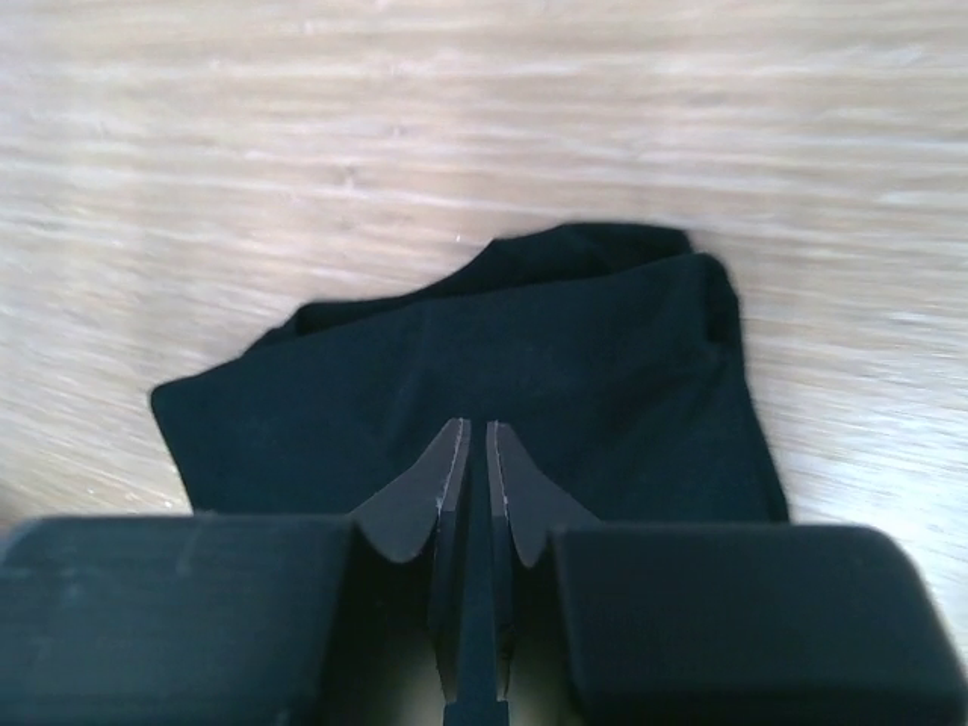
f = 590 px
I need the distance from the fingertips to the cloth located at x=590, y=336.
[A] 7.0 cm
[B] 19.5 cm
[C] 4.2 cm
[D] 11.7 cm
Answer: D
